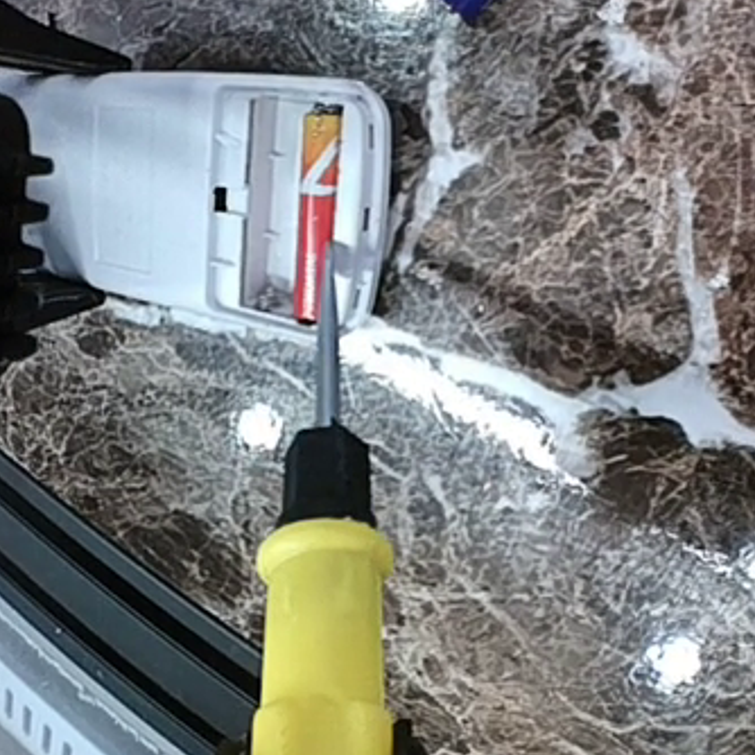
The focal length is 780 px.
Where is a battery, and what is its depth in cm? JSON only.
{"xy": [326, 118], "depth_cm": 14.9}
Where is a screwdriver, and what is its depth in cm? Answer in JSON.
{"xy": [322, 740], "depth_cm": 8.0}
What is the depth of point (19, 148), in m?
0.074
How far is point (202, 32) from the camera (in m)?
0.173
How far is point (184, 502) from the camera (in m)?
0.205
